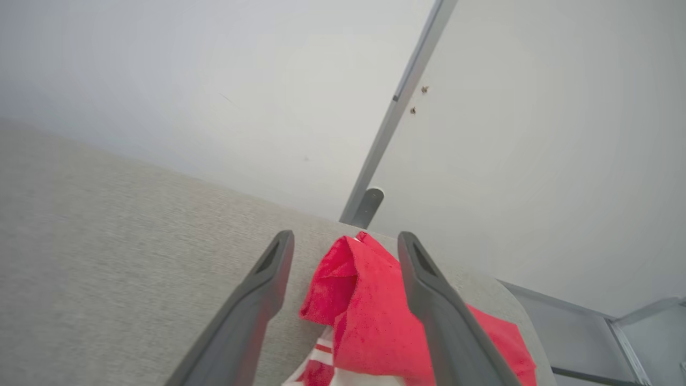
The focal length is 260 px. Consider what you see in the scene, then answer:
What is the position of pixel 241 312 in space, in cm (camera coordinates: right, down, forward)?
(-2.7, 3.2, 7.1)

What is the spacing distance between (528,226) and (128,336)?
81.8 cm

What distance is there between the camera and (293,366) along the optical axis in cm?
20.0

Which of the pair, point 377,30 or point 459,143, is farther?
point 459,143

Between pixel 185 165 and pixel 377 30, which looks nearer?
pixel 377 30

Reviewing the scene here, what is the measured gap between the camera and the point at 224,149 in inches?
18.88

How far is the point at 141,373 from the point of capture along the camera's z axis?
167mm

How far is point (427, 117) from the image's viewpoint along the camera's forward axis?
529 mm

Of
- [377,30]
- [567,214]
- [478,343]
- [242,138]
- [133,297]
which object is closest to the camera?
[478,343]

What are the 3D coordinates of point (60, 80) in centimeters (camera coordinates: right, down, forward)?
(-45.9, -18.4, 40.9)

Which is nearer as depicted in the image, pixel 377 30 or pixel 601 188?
pixel 377 30

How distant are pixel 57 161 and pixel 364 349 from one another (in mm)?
361

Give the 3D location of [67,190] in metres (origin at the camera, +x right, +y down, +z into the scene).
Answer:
(-0.264, -0.002, 0.245)

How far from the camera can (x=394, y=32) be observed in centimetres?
35.2

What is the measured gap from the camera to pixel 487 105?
0.503 meters

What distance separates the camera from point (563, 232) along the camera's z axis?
69.1 cm

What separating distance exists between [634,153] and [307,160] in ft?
2.297

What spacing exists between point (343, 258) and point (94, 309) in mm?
186

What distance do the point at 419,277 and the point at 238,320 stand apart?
53mm

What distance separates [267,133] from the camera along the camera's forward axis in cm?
45.6

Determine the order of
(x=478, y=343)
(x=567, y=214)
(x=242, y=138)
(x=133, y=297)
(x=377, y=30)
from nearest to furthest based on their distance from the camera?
(x=478, y=343) → (x=133, y=297) → (x=377, y=30) → (x=242, y=138) → (x=567, y=214)

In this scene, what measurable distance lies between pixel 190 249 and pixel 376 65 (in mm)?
330

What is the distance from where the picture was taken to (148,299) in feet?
0.653
